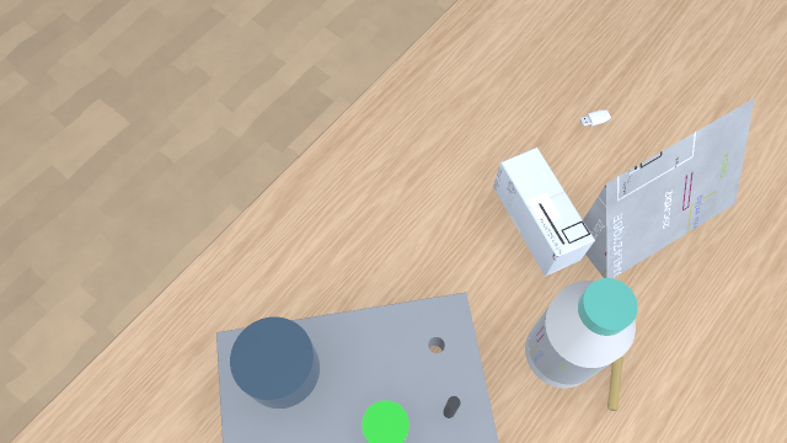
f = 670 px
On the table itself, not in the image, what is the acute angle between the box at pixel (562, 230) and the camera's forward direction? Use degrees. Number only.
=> 24
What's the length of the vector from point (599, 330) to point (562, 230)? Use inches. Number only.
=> 4.6
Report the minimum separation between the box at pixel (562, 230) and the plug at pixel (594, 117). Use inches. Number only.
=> 2.6
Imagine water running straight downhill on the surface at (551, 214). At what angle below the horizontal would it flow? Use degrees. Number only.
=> 0
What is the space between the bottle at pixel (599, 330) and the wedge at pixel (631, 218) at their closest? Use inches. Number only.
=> 1.6
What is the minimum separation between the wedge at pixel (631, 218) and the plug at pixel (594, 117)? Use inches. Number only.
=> 2.7
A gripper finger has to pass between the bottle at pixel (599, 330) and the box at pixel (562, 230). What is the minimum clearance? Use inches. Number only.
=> 1.2
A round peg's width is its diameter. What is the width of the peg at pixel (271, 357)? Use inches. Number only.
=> 2.1
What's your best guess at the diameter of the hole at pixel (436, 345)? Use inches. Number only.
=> 0.5
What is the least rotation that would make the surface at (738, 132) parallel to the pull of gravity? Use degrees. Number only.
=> 25
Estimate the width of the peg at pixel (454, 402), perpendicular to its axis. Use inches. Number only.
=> 0.3
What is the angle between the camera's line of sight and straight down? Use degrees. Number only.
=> 23
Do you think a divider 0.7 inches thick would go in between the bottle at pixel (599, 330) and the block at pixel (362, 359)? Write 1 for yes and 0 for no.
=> 1
